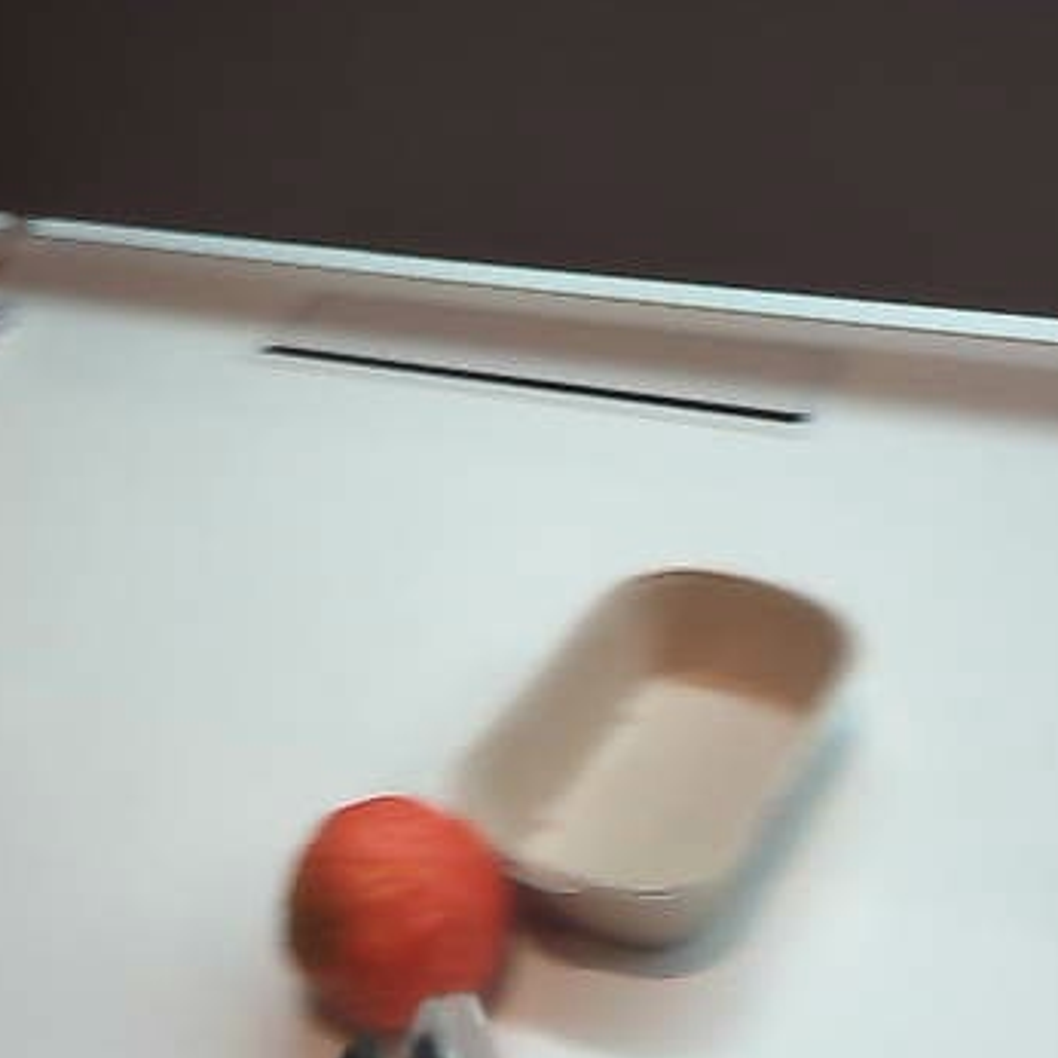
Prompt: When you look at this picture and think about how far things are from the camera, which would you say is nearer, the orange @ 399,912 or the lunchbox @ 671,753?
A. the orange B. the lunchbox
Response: A. the orange

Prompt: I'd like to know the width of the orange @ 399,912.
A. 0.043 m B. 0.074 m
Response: B. 0.074 m

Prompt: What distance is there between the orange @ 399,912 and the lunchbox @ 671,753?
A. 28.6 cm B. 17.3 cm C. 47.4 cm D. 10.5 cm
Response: B. 17.3 cm

